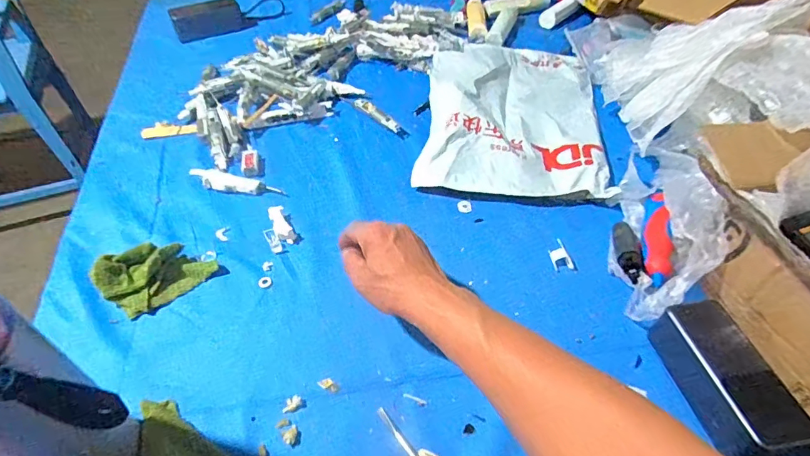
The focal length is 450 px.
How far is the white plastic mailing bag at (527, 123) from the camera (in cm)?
66.9
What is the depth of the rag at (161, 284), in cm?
48.4
